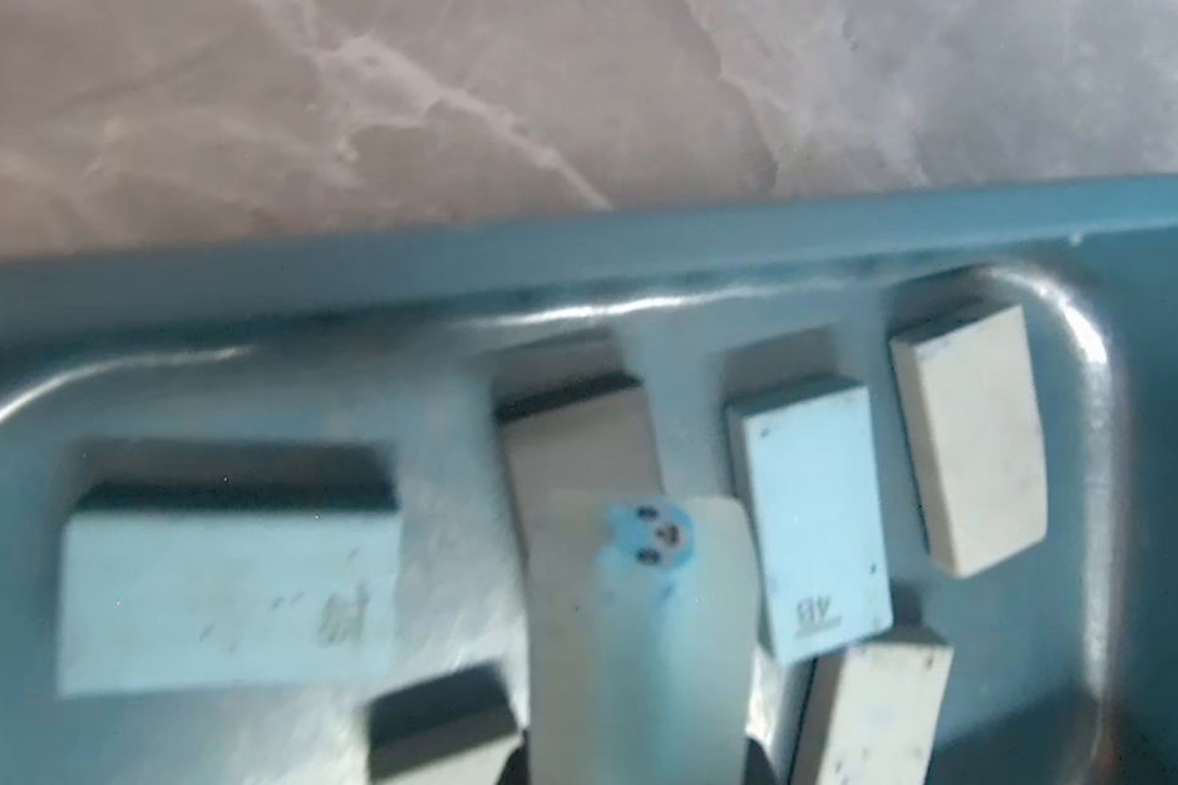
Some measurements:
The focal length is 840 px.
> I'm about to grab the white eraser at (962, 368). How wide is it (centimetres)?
2.7 centimetres
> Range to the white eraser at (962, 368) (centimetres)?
15.6 centimetres
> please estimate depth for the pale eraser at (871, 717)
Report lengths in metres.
0.159 metres
